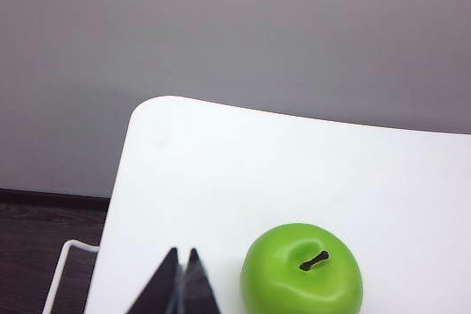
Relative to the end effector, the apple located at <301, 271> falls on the right.
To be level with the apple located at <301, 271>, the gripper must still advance 105 millimetres.
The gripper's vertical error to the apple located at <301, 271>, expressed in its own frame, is 134 millimetres down.
